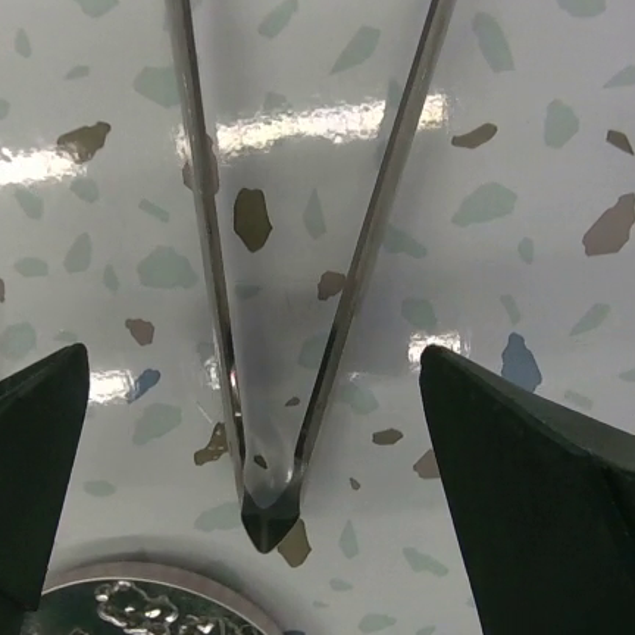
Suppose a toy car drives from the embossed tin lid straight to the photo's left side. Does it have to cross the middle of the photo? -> no
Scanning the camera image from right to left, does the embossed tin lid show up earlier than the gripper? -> no
